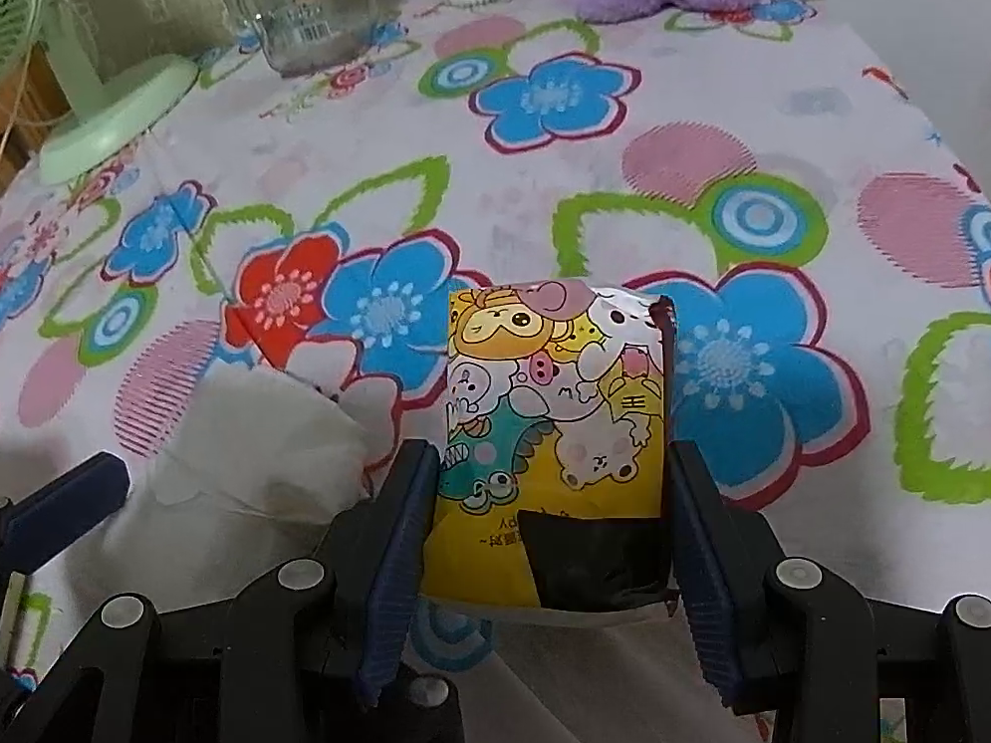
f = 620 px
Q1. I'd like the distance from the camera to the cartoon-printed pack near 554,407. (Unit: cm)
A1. 12 cm.

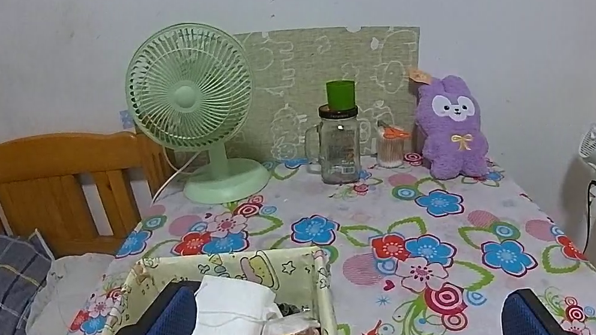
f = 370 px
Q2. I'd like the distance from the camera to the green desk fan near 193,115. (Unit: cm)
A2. 53 cm.

